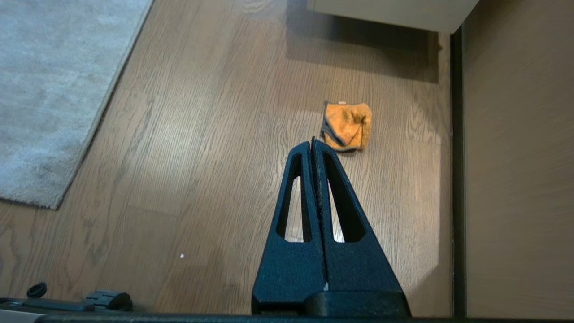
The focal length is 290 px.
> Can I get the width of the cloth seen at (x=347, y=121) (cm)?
Just about 12 centimeters.
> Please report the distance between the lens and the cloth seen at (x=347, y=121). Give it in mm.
717 millimeters, roughly.
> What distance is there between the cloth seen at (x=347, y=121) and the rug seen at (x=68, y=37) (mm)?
820 millimeters
